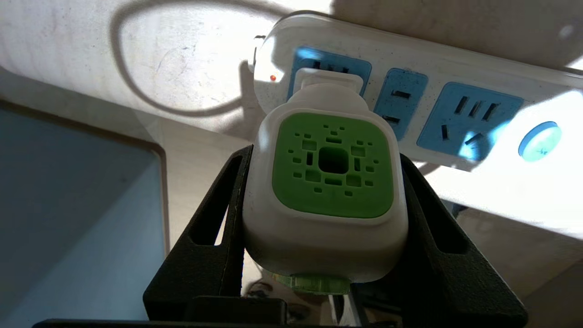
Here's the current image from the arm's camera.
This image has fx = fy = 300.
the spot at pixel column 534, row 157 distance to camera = 178 mm
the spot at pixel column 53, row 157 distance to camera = 1057 mm
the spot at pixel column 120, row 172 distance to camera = 1085 mm
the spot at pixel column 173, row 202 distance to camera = 1452 mm
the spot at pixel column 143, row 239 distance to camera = 1275 mm
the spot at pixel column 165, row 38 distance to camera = 175 mm
